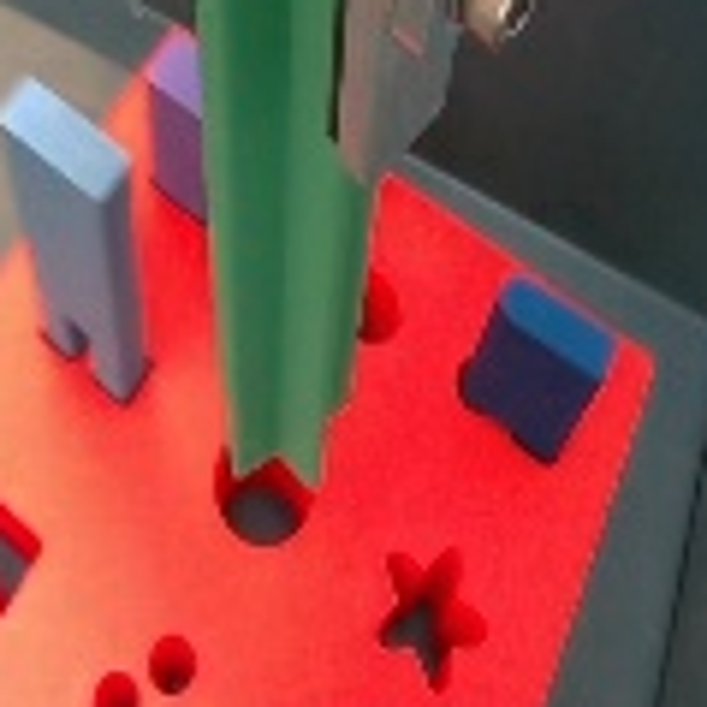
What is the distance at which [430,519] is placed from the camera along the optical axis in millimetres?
344

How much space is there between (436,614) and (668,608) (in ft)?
0.332

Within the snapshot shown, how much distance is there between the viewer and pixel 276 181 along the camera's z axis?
0.558 ft

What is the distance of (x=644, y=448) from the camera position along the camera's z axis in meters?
0.422

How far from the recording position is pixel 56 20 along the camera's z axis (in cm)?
45.9

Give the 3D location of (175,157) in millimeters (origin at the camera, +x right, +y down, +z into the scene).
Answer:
(-70, -57, 354)

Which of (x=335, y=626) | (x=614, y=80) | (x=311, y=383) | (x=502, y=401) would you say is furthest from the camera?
(x=614, y=80)

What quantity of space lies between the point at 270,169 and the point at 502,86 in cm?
27.3

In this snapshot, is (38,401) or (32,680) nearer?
(32,680)

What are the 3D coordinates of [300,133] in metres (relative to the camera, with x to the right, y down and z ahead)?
(-0.009, -0.029, 0.161)

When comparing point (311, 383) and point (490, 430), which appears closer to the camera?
point (311, 383)

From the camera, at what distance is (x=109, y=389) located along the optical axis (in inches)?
13.24

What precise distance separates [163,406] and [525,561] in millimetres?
136

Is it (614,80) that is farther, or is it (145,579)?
(614,80)

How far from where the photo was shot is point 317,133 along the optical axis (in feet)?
0.517

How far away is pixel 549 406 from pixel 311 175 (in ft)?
0.626

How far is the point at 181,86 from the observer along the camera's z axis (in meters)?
0.334

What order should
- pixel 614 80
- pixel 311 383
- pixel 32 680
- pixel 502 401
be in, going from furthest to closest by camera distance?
1. pixel 614 80
2. pixel 502 401
3. pixel 32 680
4. pixel 311 383

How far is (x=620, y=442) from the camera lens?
366 mm

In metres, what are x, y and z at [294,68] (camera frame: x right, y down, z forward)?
(-0.010, -0.036, 0.152)

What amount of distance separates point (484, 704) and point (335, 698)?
0.049 m

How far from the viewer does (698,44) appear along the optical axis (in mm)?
372

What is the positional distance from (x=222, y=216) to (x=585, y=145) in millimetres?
283
